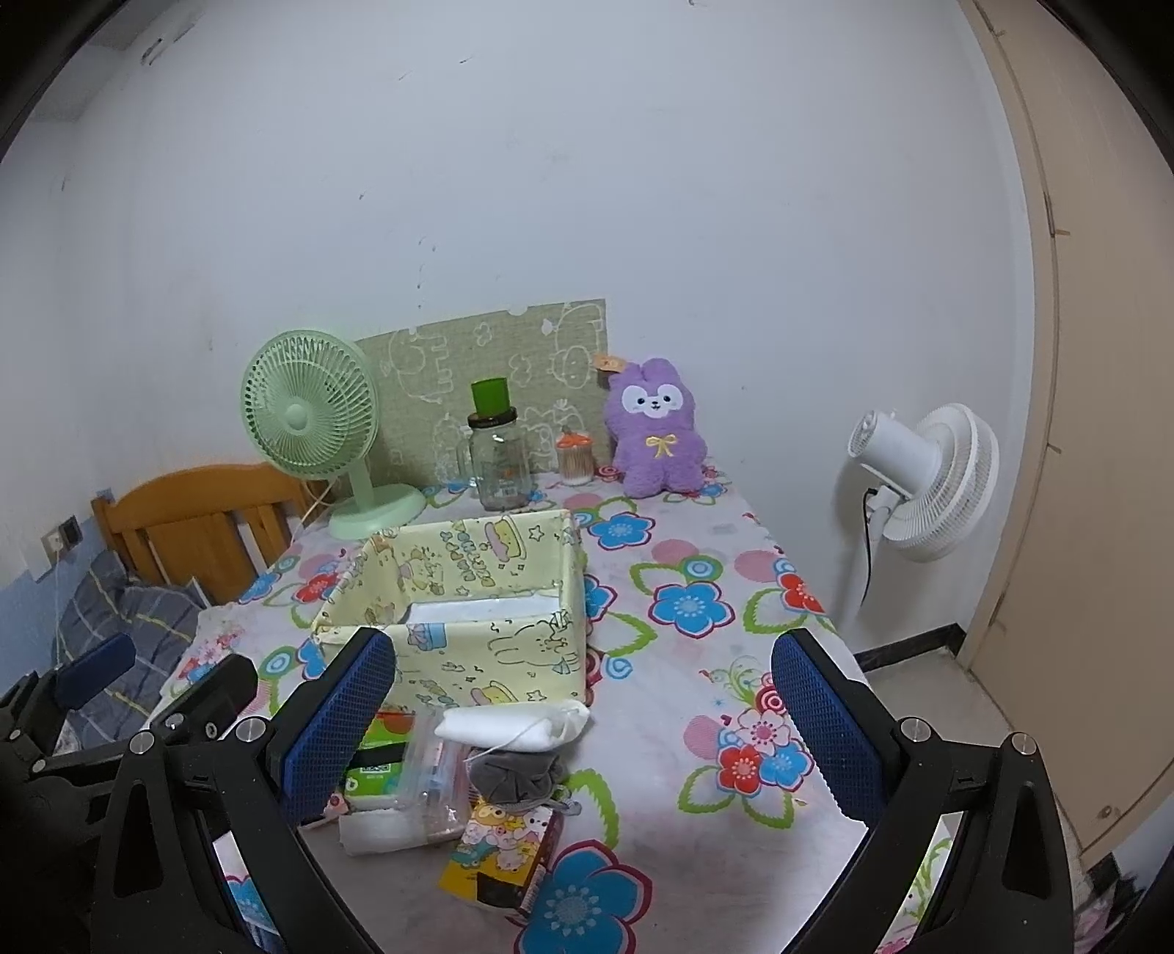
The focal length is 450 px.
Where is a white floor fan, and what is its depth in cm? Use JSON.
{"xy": [939, 468], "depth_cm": 57.3}
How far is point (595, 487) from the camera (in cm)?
70.1
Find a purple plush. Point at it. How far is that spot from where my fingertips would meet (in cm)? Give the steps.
Where the fingertips would meet: at (587, 627), depth ≈ 12.9 cm
Purple plush: at (650, 405), depth ≈ 65.0 cm
Ahead = object depth − fingertip depth = 65.0 − 12.9 = 52.1 cm
Right of the fingertips ≈ 9.7 cm
Down from the fingertips ≈ -17.9 cm
Distance = √(ahead² + right² + down²) = √(52.1² + 9.7² + (-17.9)²) = 55.9 cm
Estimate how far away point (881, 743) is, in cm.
6.0
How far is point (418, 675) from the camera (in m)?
0.30
